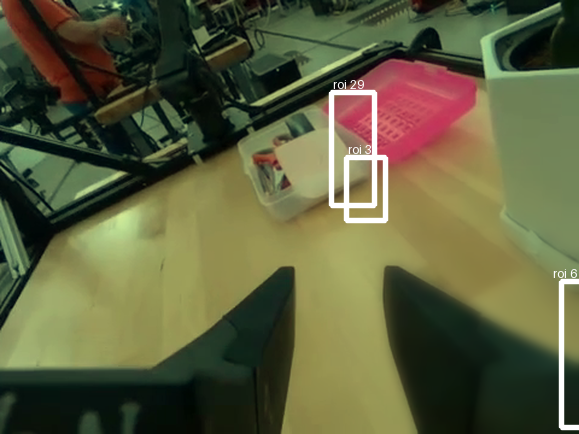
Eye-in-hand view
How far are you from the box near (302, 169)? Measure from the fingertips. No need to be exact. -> 34 cm.
